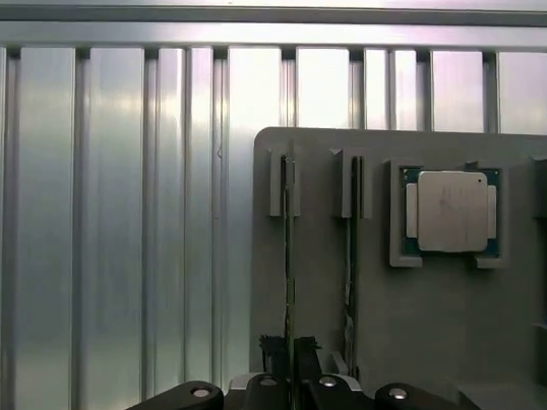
Query: How wide is the square silver processor chip where the fingers would close on it?
A) 4 centimetres B) 8 centimetres C) 2 centimetres D) 18 centimetres
Result: A)
